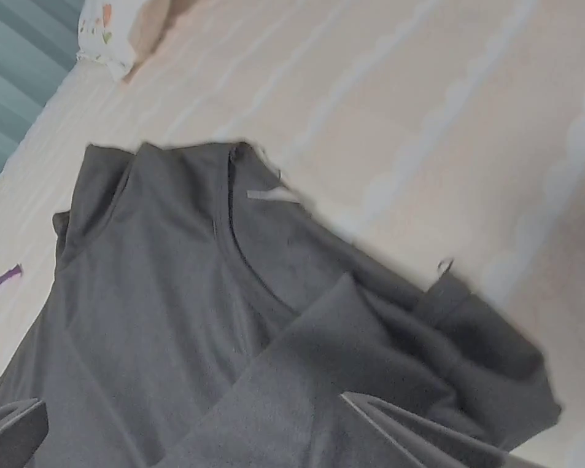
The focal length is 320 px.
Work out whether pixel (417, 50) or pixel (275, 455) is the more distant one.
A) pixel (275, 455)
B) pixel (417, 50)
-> B)
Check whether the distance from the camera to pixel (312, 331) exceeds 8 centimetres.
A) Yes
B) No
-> A)
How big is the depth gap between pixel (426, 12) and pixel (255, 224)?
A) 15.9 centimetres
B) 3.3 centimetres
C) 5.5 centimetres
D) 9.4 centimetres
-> B)
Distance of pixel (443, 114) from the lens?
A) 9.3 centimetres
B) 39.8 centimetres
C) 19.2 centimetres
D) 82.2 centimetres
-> C)
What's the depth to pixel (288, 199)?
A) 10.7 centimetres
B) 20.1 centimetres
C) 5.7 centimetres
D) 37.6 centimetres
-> B)
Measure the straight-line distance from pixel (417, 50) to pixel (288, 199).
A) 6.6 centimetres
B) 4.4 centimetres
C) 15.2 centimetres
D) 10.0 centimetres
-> C)
